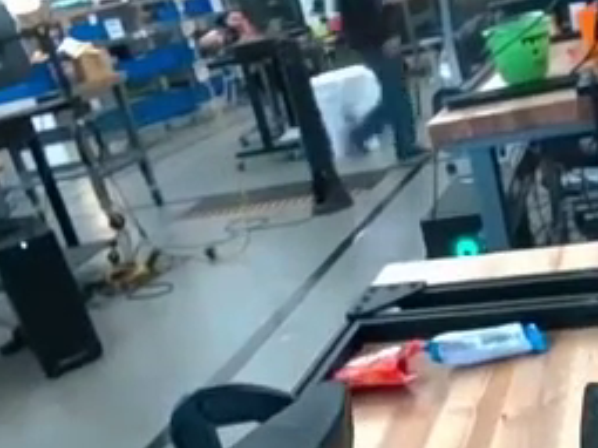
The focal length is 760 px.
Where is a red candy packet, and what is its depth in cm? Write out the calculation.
Location: (378, 369)
Endpoints: (336, 378), (412, 362)
Apparent span = √((412 − 336)² + (378 − 362)²) = 78 px
Physical span ≈ 6.0 cm
Depth = focal length × physical span ÷ apparent span = 760 × 6.0 ÷ 78 = 58.5 cm
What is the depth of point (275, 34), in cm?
493.8
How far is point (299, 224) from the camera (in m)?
4.519
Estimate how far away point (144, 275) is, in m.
4.209
